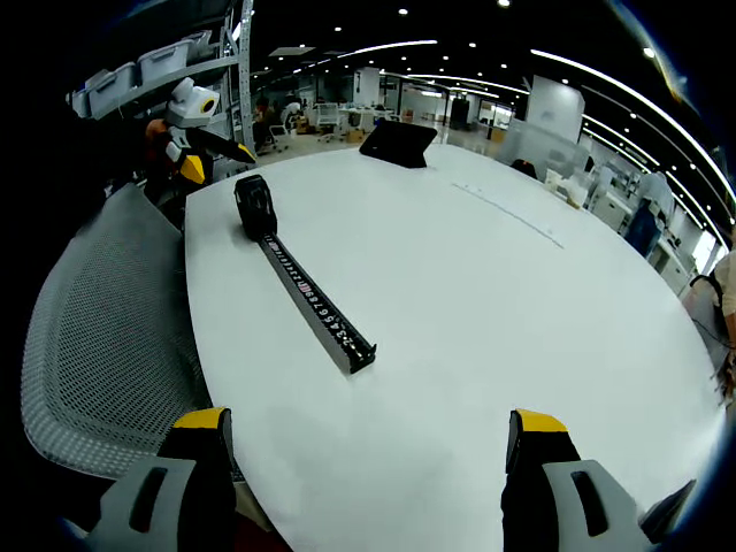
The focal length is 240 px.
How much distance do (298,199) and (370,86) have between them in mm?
5412

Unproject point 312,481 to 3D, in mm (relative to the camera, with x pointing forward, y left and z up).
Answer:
(128, 41, -132)

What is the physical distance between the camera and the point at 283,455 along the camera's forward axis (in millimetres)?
139

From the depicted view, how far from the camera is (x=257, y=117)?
280.3 centimetres

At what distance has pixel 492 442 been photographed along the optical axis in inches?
5.86

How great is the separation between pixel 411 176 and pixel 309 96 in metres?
5.229

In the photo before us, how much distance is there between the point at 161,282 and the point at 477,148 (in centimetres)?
501.0

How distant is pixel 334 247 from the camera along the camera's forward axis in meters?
0.310

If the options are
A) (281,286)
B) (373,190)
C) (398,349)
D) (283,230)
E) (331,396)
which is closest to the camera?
(331,396)

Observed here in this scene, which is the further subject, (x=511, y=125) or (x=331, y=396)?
(x=511, y=125)

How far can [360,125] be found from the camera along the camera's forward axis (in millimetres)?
3498

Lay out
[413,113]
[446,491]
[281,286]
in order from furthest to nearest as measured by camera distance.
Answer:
[413,113]
[281,286]
[446,491]

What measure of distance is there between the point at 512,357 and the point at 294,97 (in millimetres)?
5658

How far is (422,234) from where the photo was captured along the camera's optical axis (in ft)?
1.136

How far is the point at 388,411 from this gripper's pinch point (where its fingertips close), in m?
0.054

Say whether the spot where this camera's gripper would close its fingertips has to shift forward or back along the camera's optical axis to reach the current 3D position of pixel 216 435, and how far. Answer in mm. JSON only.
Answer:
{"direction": "back", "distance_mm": 56}

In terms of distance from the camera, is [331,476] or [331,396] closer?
[331,476]

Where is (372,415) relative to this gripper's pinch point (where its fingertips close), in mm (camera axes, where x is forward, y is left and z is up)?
(41, 3, -32)

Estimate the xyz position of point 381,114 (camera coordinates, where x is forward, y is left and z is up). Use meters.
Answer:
(3.638, -0.189, 3.274)

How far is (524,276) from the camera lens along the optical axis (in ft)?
0.965

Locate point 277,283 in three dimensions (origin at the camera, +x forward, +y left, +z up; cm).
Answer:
(26.1, 10.5, 0.9)

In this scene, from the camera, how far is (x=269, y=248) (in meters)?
0.289

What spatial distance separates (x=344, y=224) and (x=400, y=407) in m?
0.269

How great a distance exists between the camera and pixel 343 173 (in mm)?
532

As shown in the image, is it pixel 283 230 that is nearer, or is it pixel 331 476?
pixel 331 476

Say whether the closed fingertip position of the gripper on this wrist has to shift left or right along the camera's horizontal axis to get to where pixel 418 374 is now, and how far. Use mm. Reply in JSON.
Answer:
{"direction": "right", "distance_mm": 35}

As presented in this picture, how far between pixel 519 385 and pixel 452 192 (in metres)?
0.430
